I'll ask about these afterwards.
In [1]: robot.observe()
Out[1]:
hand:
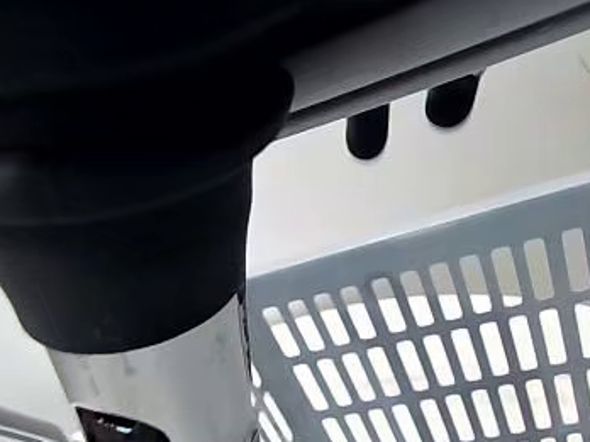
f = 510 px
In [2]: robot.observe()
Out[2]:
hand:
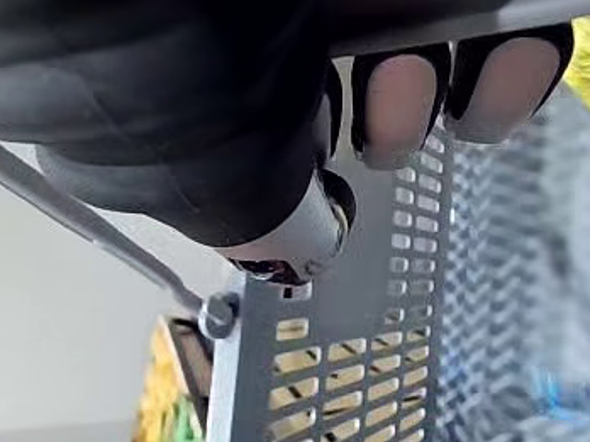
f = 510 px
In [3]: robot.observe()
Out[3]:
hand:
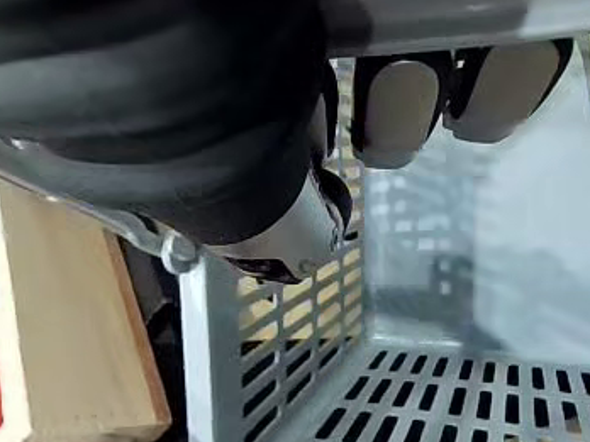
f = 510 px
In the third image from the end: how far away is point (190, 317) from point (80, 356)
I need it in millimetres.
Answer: Approx. 17 millimeters
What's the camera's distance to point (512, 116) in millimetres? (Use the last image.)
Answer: Approx. 99 millimeters
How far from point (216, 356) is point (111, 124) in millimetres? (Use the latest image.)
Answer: Approx. 155 millimeters
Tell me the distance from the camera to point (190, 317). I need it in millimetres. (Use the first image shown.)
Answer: Approx. 72 millimeters
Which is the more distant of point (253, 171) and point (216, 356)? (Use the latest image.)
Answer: Point (216, 356)
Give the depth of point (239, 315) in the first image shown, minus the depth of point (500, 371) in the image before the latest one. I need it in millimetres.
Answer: -231 millimeters
